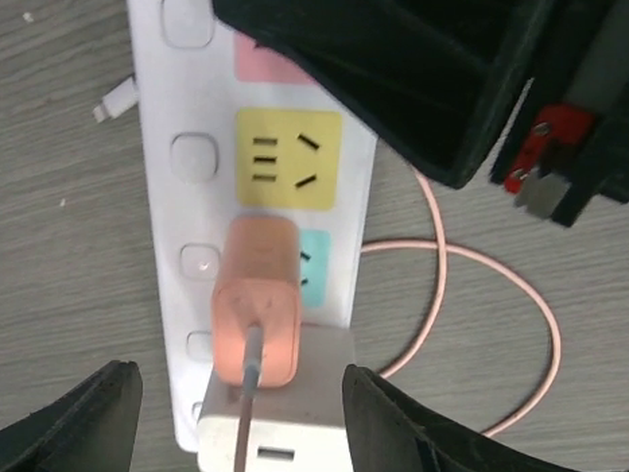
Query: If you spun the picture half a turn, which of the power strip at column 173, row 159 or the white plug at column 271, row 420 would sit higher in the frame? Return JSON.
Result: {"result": "the white plug"}
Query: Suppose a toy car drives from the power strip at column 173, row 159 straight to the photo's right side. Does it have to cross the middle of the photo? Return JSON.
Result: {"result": "yes"}
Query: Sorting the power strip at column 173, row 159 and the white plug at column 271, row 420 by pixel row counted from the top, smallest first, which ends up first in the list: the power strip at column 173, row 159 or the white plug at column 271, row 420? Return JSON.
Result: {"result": "the power strip"}
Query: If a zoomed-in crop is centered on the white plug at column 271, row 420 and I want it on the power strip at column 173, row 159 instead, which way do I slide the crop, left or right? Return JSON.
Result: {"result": "left"}
